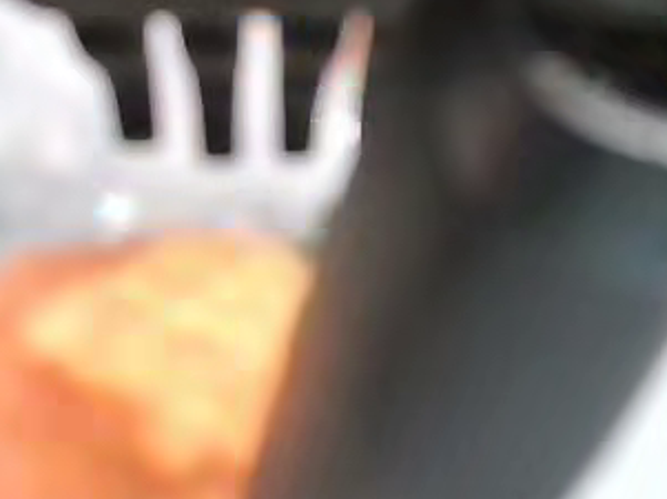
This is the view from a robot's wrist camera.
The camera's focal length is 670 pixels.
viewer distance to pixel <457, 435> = 6.7 centimetres
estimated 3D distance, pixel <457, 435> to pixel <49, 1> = 5.9 centimetres
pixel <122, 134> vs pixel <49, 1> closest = Pixel <49, 1>
